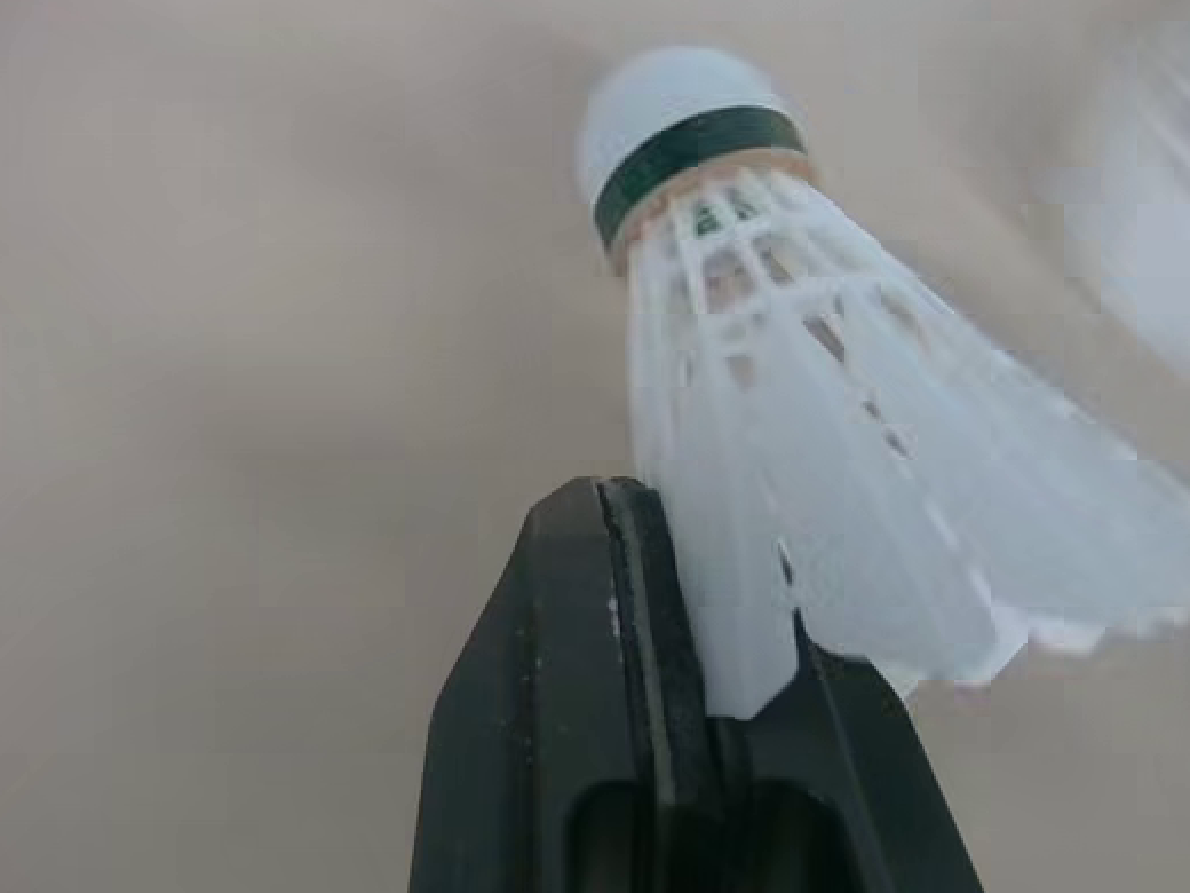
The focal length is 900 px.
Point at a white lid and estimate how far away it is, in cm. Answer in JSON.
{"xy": [671, 85], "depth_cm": 10.5}
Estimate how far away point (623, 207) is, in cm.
10.5
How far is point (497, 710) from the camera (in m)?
0.061
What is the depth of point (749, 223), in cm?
9.4
